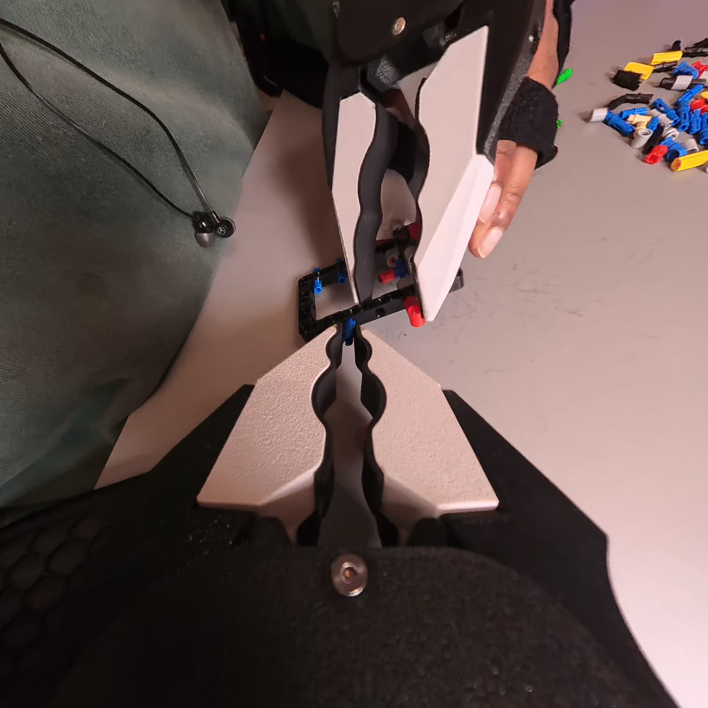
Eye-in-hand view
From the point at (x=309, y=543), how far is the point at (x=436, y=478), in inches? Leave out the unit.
4.2

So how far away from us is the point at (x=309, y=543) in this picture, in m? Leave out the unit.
0.145

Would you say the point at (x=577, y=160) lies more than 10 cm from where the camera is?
Yep.

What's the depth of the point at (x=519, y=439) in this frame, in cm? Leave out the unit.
14.8

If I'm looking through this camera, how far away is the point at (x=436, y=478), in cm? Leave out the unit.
6.9

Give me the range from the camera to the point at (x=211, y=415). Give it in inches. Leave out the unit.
3.3

